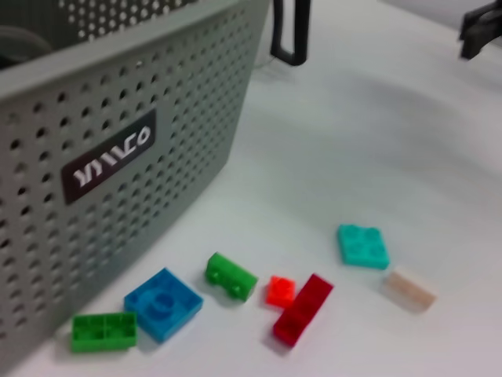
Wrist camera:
the blue block seen at (165,304) width, estimated (cm): 3.3
estimated depth of the grey perforated storage bin (cm): 20.3
distant one of the black handle seen at (295,58), the blue block seen at (165,304): black handle
